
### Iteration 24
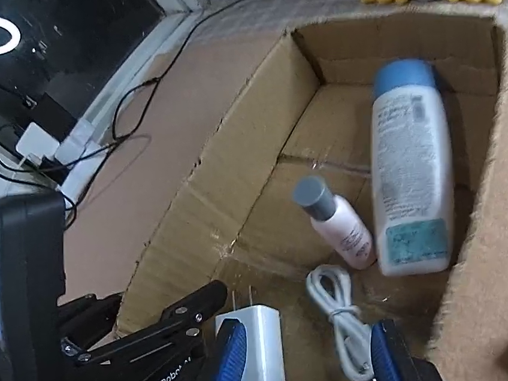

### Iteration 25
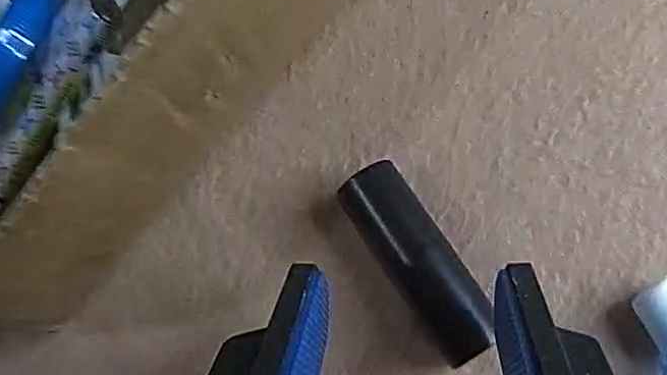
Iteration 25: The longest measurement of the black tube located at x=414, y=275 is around 5.2 cm.
